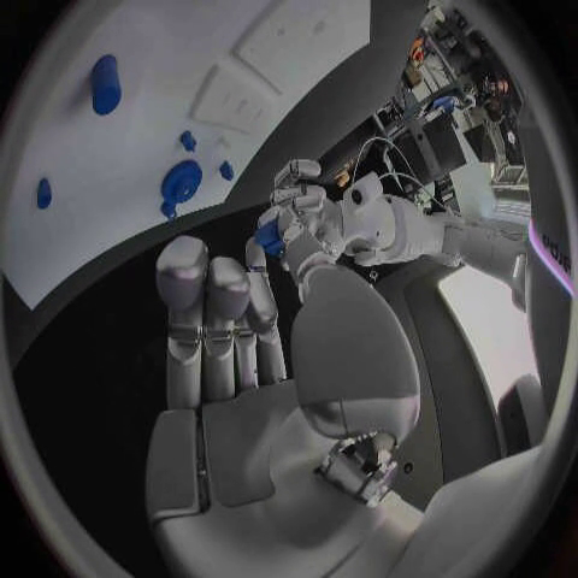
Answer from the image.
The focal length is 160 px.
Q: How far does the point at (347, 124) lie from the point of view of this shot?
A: around 40 centimetres
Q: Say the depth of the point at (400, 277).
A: around 220 centimetres
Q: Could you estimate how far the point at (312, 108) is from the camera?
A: around 24 centimetres
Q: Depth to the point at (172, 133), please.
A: around 11 centimetres
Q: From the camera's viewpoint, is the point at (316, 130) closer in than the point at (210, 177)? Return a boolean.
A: false
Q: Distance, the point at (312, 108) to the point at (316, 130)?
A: around 11 centimetres
